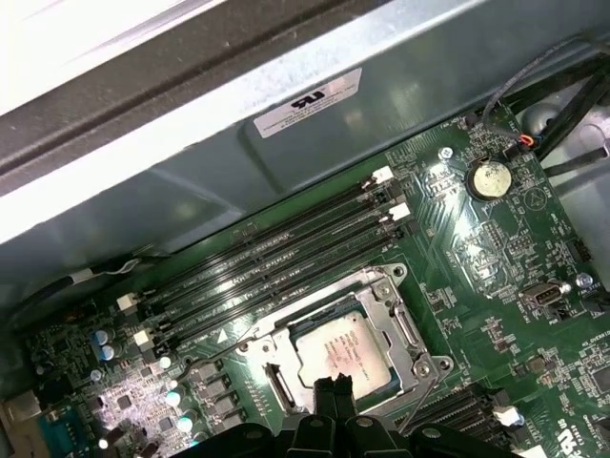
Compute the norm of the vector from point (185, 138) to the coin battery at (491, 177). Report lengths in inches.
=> around 7.2 inches
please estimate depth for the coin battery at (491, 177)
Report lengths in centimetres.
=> around 20.0 centimetres
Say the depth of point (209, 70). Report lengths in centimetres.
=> around 6.1 centimetres
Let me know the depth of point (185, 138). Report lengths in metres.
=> around 0.062 metres
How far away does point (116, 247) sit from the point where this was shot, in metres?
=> around 0.165 metres
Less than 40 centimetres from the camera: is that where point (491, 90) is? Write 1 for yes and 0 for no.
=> 1
